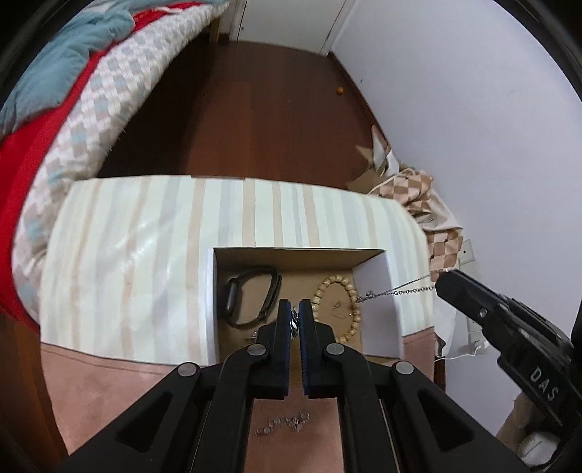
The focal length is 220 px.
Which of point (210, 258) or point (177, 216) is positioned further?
point (177, 216)

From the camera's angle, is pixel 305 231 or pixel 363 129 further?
pixel 363 129

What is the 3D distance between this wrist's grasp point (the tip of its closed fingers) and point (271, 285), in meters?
0.106

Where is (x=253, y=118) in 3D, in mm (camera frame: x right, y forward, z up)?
(-191, 933, 619)

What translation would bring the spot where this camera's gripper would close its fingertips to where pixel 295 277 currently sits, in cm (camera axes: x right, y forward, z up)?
(0.3, 12.5, 0.0)

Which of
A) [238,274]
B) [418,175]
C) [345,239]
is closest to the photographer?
[238,274]

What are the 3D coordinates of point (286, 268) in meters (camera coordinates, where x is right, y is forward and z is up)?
(-0.007, 0.244, -0.023)

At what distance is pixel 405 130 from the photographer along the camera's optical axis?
919 mm

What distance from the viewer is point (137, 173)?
26.28 inches

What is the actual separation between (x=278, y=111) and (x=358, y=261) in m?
1.059

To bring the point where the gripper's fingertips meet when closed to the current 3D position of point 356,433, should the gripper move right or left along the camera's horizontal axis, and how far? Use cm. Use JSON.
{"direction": "right", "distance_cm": 1.7}

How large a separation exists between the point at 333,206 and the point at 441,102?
0.904 meters

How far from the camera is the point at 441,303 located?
63.8 cm

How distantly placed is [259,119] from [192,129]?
1.068ft

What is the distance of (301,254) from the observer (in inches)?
8.24

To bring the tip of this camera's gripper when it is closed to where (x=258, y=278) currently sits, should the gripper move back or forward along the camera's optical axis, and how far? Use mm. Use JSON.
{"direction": "forward", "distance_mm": 112}

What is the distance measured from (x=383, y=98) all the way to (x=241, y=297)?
1369mm

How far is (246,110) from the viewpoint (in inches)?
37.17

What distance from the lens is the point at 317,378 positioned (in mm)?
66

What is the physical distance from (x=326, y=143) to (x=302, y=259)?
3.167ft

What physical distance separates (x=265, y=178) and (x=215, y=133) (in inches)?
12.82

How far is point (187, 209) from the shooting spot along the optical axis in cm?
24.5

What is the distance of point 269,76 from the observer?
112.7 centimetres

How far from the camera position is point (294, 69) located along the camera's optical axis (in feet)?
4.112

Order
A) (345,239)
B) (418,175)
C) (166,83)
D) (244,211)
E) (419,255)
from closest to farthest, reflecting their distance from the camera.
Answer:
(244,211), (345,239), (419,255), (418,175), (166,83)

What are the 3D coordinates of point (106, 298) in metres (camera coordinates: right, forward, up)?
(-0.209, 0.180, -0.058)

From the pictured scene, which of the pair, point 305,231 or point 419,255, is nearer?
point 305,231
